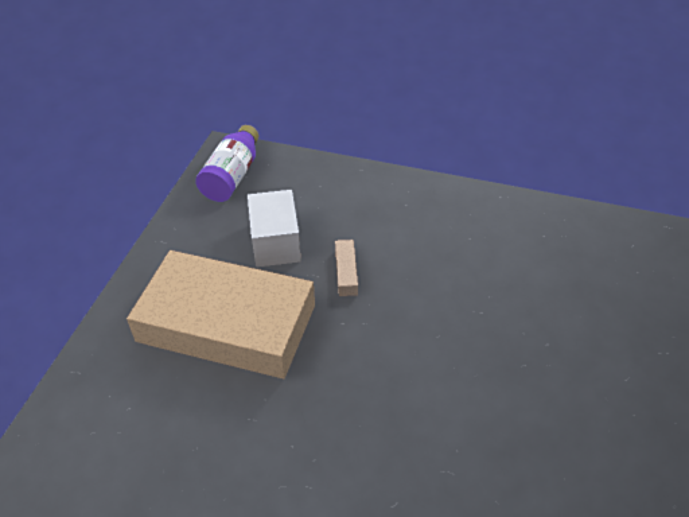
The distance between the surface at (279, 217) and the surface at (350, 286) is 5 inches.
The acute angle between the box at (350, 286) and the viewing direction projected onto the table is 3°.
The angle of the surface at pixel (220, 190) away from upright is 0°.
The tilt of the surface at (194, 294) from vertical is 90°.
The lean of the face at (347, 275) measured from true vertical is 90°.
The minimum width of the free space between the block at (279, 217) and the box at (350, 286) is 2 inches.
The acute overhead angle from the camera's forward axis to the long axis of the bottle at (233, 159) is 19°.
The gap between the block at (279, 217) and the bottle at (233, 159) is 2 inches.
